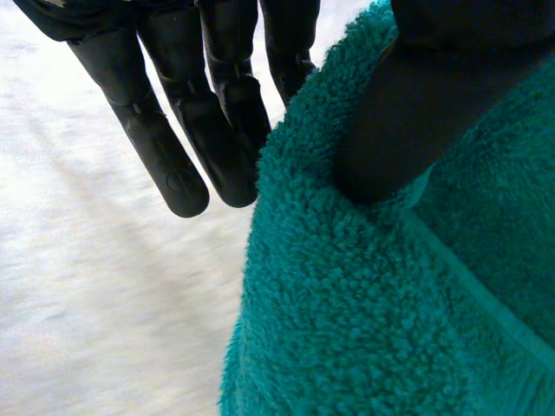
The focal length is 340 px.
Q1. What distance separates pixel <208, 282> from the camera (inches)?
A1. Close to 25 in.

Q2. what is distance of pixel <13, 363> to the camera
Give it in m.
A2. Roughly 0.47 m.

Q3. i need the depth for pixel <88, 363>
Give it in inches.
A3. Its depth is about 20 in.

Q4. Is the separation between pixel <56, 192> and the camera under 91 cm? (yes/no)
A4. Yes.

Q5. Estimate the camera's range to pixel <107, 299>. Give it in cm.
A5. Approximately 55 cm.

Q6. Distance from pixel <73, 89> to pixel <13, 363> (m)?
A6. It's about 0.54 m.

